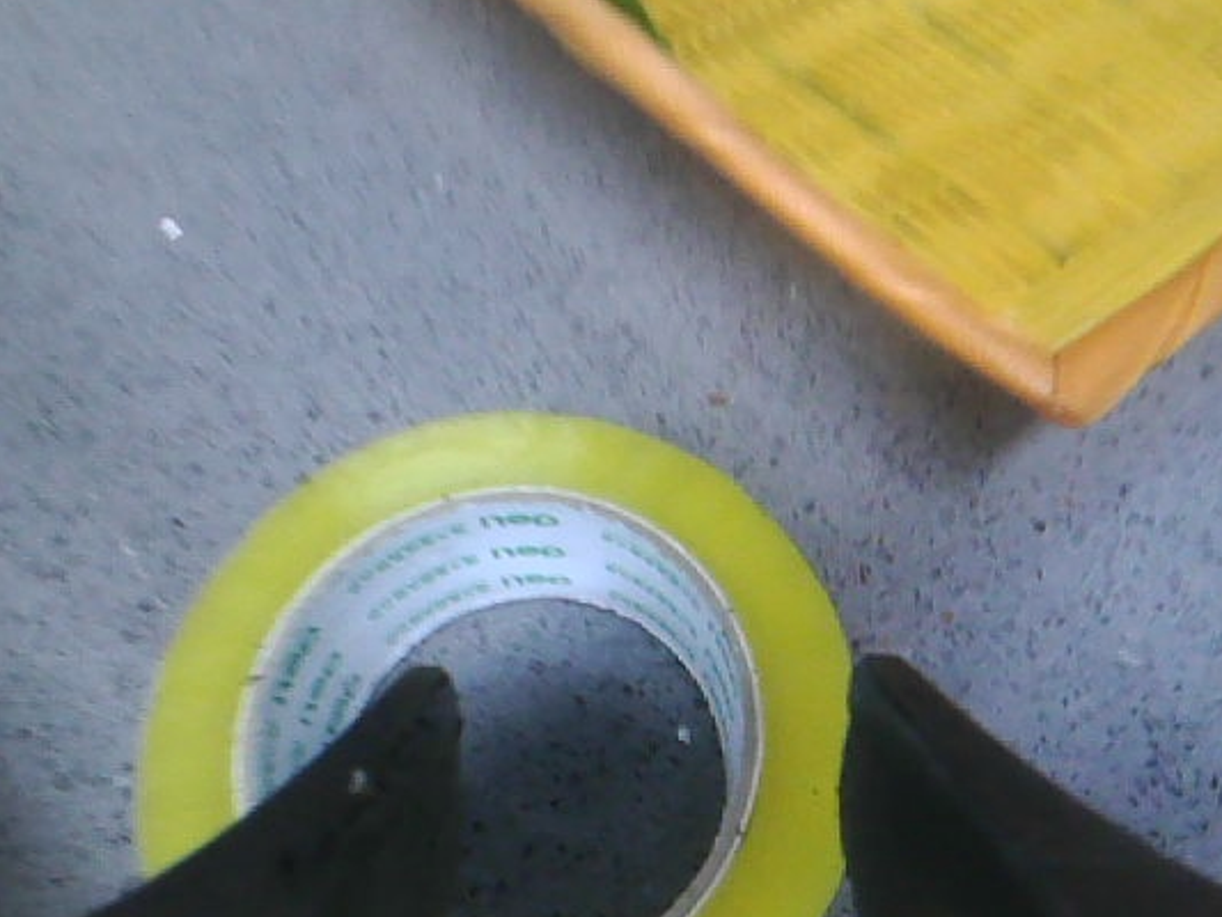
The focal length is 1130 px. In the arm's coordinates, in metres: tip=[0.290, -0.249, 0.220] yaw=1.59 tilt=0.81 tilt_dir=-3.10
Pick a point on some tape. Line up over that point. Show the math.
Tape: pixel (455, 519)
Where the gripper would land: (633, 895)
Error right in the picture: about -0.033 m
Error up in the picture: about 0.057 m
Picture right, in the arm's axes = (cos(yaw), sin(yaw)) = (cos(1.59), sin(1.59)) = (-0.019, 1.000)
Picture up, in the arm's axes = (-sin(yaw), cos(yaw)) = (-1.000, -0.019)
Move = error right * picture right + error up * picture up = -0.033 * (-0.019, 1.000) + 0.057 * (-1.000, -0.019) = (-0.056, -0.034) m
Goal = tip + move = (0.290, -0.249) + (-0.056, -0.034) = (0.234, -0.283) m
Distance to move = sqrt((-0.056)^2 + (-0.034)^2) = 0.066 m
Lined up already (within 0.02 m)? 0.066 >= 0.02, so no
